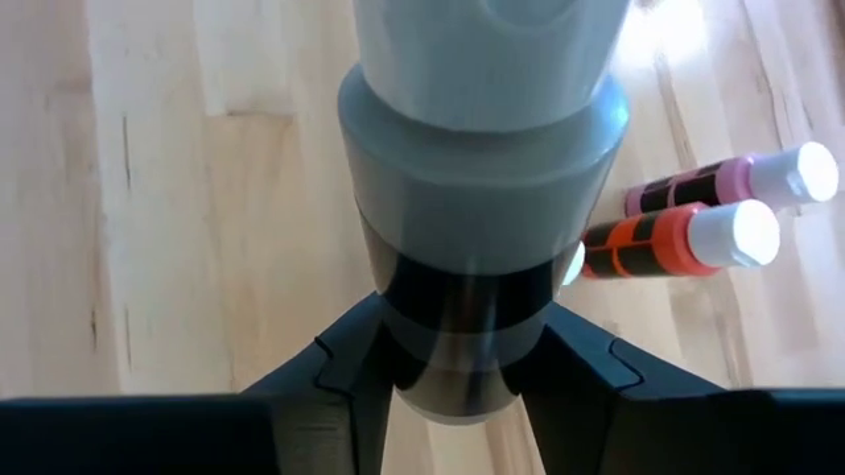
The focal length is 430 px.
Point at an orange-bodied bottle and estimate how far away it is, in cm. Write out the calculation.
Pixel: (691, 239)
Edge pixels: (678, 207), (682, 274)
Size in the image = sqrt((682 - 678)^2 + (274 - 207)^2) = 67 px
Physical size ≈ 3.1 cm
Distance from the camera = focal length * physical size / size in the image = 430 * 3.1 / 67 = 19.9 cm
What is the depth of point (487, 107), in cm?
4.2
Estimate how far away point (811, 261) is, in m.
0.322
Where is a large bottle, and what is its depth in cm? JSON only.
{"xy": [482, 104], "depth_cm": 4.2}
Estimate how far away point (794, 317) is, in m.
0.309
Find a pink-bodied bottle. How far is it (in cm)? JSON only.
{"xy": [787, 178], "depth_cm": 18.9}
